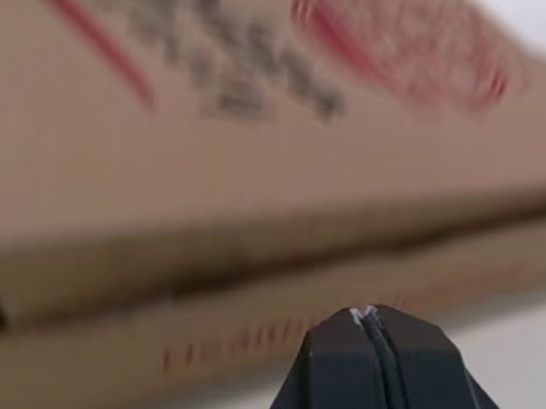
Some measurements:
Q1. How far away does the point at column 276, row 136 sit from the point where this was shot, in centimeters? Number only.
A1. 15.1

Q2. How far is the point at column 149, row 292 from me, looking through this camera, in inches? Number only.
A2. 5.1

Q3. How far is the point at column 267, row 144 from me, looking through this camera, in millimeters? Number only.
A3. 148

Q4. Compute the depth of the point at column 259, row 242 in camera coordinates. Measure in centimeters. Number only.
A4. 13.3

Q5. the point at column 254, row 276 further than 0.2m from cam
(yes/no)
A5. no

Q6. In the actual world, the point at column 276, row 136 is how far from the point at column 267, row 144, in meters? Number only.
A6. 0.004

